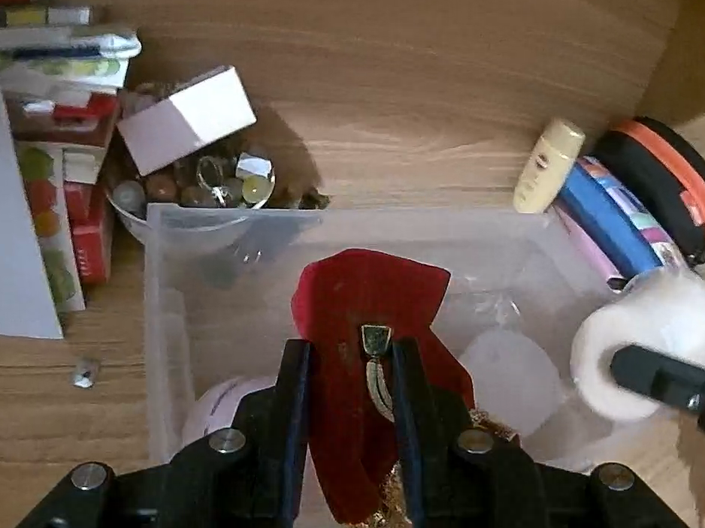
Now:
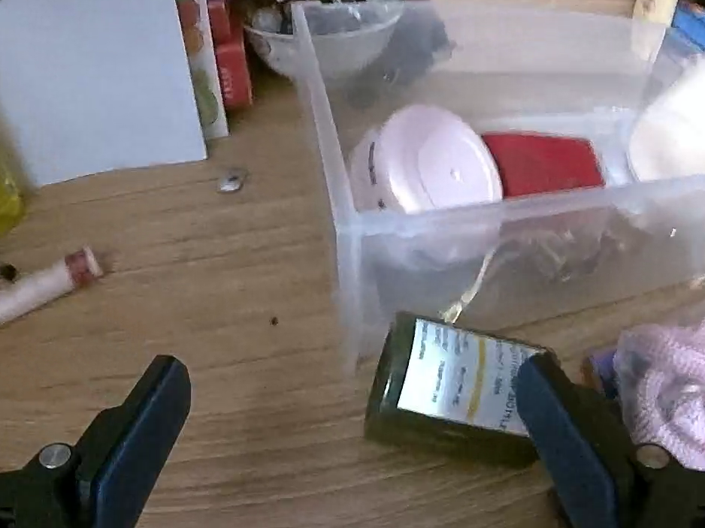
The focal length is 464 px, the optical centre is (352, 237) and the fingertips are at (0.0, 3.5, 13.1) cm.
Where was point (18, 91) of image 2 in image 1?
out of view
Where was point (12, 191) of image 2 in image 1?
out of view
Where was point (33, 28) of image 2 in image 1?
out of view
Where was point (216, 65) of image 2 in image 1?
[73, 246]
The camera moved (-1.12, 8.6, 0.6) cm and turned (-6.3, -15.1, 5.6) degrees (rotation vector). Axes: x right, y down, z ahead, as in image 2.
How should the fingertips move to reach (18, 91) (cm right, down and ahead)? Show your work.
Same point in image 1: out of view, so can't triangulate
Depth ≈ 19.3 cm
Right of the camera ≈ -18.1 cm
Down from the camera ≈ -7.9 cm
Offset = (right, down, depth) − fingertips = (-18.1, -7.9, 19.3) − (0.0, 3.5, 13.1) = (-18.1, -11.4, 6.2) cm
Between the fingers? no
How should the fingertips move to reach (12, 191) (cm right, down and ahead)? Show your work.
Same point in image 1: out of view, so can't triangulate
Depth ≈ 21.7 cm
Right of the camera ≈ -20.0 cm
Down from the camera ≈ -2.6 cm
Offset = (right, down, depth) − fingertips = (-20.0, -2.6, 21.7) − (0.0, 3.5, 13.1) = (-20.0, -6.1, 8.6) cm
Between the fingers? no
